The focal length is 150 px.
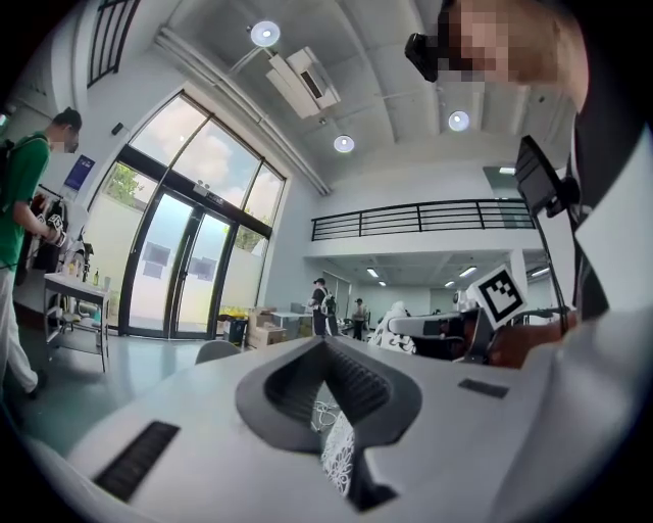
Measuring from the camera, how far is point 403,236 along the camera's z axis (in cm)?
313.5

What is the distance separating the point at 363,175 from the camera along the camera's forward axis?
431.0 cm

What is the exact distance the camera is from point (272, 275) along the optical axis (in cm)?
333.3

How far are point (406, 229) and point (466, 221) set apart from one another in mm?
1414

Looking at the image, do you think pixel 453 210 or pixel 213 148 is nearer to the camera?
pixel 213 148

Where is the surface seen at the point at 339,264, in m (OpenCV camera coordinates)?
(0.527, 0.095, 5.588)

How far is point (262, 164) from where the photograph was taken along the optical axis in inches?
133.01

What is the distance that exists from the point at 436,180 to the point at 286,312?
5036 mm

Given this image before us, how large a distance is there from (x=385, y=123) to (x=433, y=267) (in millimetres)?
4401

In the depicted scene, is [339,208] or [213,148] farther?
[339,208]

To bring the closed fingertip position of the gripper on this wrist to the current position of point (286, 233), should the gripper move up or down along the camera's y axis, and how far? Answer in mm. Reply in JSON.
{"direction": "up", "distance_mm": 749}

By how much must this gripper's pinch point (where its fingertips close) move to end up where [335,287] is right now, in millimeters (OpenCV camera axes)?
(416, 1017, 6122)

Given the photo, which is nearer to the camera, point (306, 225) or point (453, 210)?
point (453, 210)

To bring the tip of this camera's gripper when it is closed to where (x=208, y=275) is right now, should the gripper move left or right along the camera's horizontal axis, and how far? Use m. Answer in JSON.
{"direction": "left", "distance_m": 2.083}

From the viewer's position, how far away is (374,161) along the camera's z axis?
416.4cm

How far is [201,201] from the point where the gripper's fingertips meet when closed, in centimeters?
317.4

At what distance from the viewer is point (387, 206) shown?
3.597 meters

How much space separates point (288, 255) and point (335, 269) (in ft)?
8.311

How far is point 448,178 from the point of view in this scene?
3.048m

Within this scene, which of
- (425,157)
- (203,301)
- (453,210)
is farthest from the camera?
(425,157)

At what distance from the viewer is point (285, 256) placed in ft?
12.063

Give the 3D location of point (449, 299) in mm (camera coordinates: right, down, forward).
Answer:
(5783, 1782, 5903)

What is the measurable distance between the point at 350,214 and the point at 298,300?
8.953 feet

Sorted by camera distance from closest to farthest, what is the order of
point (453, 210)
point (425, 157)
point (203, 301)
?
point (203, 301) < point (453, 210) < point (425, 157)

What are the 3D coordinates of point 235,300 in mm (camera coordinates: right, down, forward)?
(-1791, 788, 2782)

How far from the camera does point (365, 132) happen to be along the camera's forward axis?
359.0 cm

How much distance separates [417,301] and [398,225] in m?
4.807
